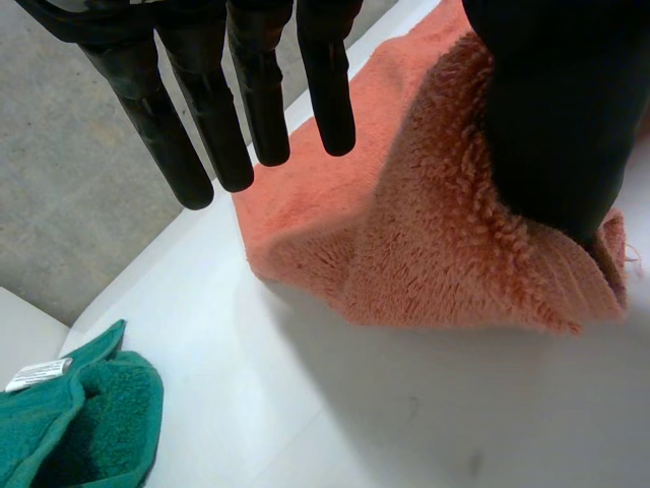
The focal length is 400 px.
The camera sees the point at (137, 267) at a depth of 545 millimeters.
The depth of the point at (216, 222) is 413 millimeters.
The range from the camera to the point at (247, 300) is 238 millimeters.
Of the point at (57, 49) and the point at (597, 405), the one nearer the lens is the point at (597, 405).
Of the point at (146, 342) and the point at (527, 347), the more remote from the camera is the point at (146, 342).
A straight line from the point at (527, 347) to the point at (146, 342) would be 280 millimeters long.
The direct distance between the point at (216, 222) and the point at (137, 267) works out to 204 millimeters.
